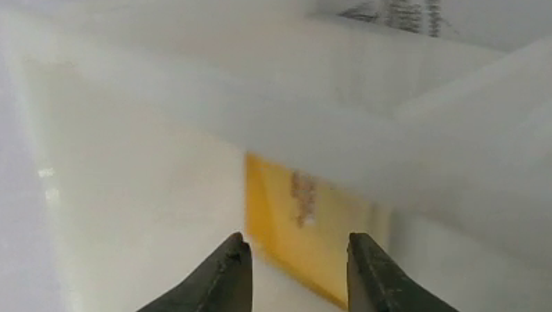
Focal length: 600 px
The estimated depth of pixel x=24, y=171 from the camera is 31 cm.
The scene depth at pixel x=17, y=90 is 15 cm.
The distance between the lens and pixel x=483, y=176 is 7 cm.
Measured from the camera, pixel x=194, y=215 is 20 cm away.
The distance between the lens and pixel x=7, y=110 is 28 cm.
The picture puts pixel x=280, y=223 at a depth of 21 cm.
